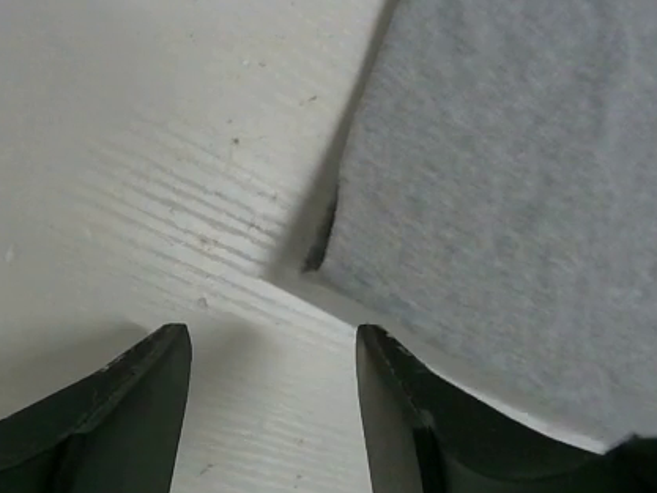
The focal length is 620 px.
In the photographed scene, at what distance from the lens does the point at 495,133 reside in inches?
8.72

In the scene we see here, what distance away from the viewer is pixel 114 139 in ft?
0.509

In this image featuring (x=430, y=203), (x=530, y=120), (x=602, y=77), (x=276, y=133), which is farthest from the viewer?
(x=602, y=77)

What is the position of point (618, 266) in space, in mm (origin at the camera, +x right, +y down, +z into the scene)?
(116, 8, 253)

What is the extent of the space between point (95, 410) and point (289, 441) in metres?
0.098

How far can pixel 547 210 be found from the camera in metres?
0.233

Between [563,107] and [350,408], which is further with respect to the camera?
[563,107]

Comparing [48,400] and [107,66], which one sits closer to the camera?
[48,400]

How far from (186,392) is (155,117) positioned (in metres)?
0.072

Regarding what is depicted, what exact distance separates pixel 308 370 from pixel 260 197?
53 mm

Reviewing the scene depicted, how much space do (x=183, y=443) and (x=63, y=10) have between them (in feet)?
0.379

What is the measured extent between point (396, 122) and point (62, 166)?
0.103m

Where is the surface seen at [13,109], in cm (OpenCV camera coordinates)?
(-7.6, -3.3, 14.3)

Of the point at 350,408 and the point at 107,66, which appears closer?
the point at 107,66

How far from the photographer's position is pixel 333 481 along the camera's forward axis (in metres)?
0.184

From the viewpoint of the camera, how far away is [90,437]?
78 millimetres

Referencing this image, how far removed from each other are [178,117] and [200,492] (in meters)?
0.102

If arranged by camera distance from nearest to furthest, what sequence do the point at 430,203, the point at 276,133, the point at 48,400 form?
the point at 48,400 → the point at 276,133 → the point at 430,203

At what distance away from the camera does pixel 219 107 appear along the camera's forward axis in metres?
0.170

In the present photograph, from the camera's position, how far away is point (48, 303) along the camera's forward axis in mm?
146

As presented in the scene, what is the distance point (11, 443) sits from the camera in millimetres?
75

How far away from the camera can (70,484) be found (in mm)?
70

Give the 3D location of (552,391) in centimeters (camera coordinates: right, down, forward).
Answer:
(8.3, 5.4, 23.3)
